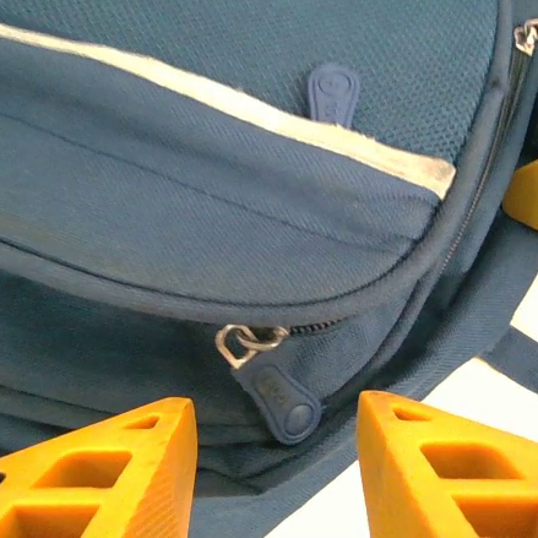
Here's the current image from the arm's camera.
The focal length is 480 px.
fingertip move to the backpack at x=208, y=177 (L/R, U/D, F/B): left by 0.015 m; up by 0.039 m; forward by 0.031 m
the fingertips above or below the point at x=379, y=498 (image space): above
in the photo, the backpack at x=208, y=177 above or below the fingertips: above
